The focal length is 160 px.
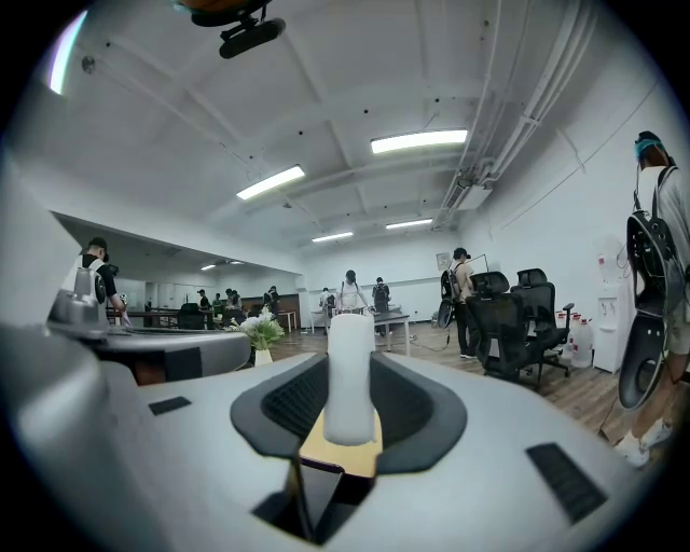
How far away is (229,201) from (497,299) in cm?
316.5

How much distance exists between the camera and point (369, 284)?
3.595m

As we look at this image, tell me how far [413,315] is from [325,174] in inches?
121.19

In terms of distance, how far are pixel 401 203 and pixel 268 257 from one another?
2.594 m

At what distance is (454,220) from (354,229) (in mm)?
2151

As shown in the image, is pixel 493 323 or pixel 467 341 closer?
pixel 493 323

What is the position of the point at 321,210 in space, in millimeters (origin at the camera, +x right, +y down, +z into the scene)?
(-507, -1227, 2757)

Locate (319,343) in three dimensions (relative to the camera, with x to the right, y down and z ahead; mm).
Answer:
(-513, 1067, 2612)

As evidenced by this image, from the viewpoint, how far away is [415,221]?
257.0 centimetres

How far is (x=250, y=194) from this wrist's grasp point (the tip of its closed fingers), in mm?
1881

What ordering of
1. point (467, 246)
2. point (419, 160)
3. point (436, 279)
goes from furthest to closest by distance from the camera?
1. point (436, 279)
2. point (467, 246)
3. point (419, 160)

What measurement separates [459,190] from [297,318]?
4106 millimetres

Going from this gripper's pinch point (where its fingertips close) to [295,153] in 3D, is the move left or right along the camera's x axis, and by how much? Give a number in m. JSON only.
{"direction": "left", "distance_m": 0.619}

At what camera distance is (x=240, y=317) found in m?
1.831

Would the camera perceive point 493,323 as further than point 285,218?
No

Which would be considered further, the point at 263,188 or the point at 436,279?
the point at 436,279

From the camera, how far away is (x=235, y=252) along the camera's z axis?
2.136m

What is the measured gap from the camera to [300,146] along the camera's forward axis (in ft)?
4.803

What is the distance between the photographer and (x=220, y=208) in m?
1.928

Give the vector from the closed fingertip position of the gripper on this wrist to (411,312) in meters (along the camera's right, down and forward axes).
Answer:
(1.312, 0.642, 3.247)

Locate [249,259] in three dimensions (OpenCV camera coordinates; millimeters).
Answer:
(-1633, -332, 2400)

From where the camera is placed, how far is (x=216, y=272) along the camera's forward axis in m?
3.821

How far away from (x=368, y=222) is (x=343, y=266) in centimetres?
121.7

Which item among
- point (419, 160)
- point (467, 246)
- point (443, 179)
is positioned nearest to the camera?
point (419, 160)

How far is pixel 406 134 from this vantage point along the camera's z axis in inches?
37.07

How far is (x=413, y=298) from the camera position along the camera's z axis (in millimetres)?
3357

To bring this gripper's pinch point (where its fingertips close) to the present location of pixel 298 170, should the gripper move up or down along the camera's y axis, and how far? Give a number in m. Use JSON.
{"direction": "up", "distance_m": 0.997}
